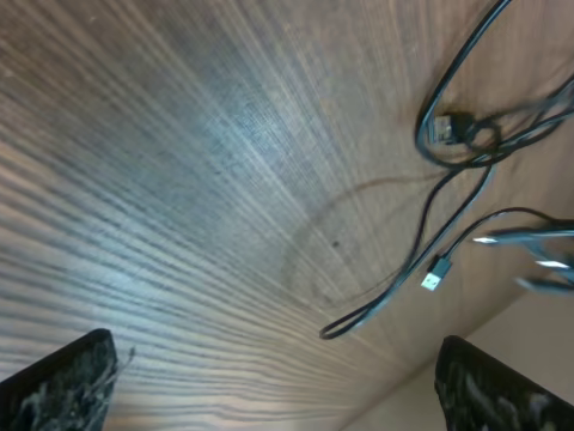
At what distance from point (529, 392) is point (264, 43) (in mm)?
104

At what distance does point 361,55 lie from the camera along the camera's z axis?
0.134 metres

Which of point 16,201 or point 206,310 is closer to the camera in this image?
point 16,201

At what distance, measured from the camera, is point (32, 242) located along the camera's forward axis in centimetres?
11.7

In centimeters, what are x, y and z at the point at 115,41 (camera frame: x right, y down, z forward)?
(-4.1, -4.1, 9.1)

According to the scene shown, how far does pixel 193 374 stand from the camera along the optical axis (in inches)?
9.25

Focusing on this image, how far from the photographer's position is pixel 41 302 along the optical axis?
13.5cm

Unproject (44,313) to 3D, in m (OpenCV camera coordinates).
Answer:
(-0.089, 0.036, 0.139)

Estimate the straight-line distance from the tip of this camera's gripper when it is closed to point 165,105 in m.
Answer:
0.074

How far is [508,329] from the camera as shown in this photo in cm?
70.7

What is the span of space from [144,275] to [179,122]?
0.068 m

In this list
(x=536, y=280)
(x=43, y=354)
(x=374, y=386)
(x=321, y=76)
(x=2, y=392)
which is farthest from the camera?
(x=536, y=280)

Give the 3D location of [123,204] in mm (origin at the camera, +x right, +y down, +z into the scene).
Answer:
(-53, -4, 124)

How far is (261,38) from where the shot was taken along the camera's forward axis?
0.110m

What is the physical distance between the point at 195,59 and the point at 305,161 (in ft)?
0.209

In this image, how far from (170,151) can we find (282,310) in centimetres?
14.6

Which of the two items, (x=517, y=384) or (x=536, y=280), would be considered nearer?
(x=517, y=384)

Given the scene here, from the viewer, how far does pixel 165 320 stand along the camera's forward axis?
0.596ft

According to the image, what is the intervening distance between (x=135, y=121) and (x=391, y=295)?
0.885ft

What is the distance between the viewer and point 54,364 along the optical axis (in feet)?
0.236

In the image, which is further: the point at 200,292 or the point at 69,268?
the point at 200,292

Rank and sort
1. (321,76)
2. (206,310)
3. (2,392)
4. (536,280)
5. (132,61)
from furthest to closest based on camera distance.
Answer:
(536,280), (206,310), (321,76), (132,61), (2,392)

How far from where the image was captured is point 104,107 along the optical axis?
0.330 ft

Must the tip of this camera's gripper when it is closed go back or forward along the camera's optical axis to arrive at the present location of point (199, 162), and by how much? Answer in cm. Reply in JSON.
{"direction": "forward", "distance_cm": 3.4}

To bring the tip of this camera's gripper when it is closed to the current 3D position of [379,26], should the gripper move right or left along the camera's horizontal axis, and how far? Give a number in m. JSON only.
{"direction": "right", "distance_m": 0.033}

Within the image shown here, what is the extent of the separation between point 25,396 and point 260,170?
0.331ft

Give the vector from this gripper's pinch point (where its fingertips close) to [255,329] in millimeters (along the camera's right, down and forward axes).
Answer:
(-17, 36, 142)
